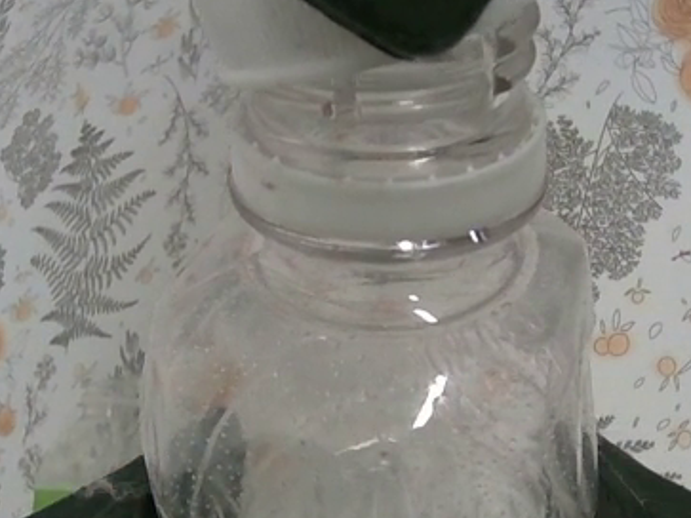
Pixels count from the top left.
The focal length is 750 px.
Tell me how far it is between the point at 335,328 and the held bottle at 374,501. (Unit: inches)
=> 0.8 in
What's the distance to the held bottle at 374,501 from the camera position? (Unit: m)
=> 0.078 m
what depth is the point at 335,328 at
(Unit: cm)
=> 8.1 cm
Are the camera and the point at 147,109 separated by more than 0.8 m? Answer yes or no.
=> no
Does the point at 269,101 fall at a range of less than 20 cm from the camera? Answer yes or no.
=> yes
